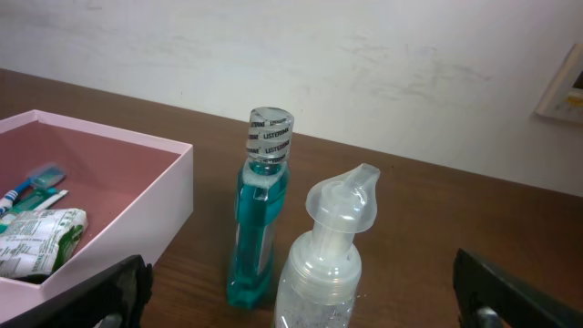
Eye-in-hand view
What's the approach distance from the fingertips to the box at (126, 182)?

around 24.6 centimetres

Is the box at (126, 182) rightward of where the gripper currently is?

no

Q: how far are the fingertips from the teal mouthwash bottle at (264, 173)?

around 12.2 centimetres

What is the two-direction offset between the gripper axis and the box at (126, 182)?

left by 20.2 centimetres / down by 10.1 centimetres

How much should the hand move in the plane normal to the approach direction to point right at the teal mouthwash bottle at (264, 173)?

left by 1.8 centimetres / down by 2.4 centimetres

